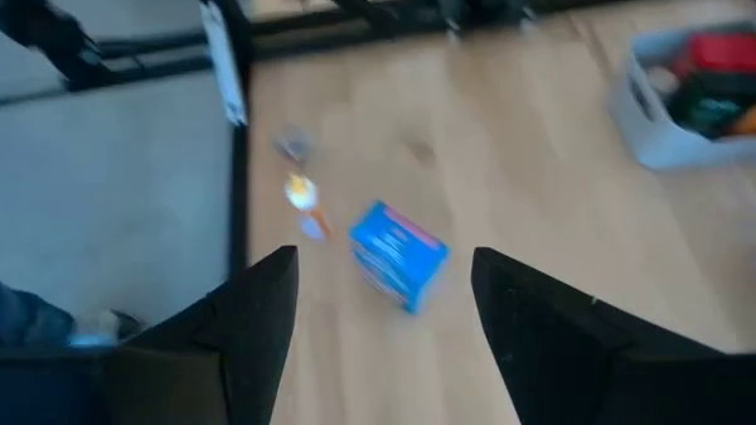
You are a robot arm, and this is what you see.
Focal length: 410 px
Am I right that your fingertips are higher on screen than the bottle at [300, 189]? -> No.
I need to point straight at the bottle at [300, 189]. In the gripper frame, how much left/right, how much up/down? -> It's 2.3 inches to the left and 3.1 inches down.
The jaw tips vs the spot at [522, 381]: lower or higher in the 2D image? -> In the 2D image, the jaw tips appear higher than the spot at [522, 381].
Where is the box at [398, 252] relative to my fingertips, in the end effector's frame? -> The fingertips will meet the box at [398, 252] after a gripper-frame move of 1.1 inches to the right, 4.0 inches down and 7.7 inches forward.
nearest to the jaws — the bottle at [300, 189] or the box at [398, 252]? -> That would be the box.
